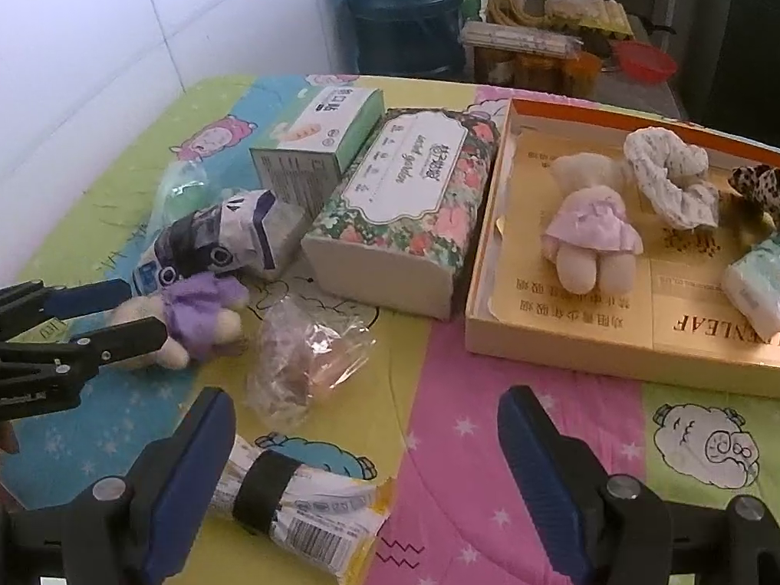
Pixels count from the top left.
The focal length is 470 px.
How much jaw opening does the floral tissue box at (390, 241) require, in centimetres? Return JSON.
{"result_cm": 8.3}

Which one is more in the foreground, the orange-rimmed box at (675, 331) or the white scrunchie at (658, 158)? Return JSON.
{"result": "orange-rimmed box"}

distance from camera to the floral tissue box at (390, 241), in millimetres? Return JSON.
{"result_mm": 242}

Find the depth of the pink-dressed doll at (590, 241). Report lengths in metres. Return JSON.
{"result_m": 0.246}

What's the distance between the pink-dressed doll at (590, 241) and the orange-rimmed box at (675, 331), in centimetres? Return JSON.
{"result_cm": 8.0}

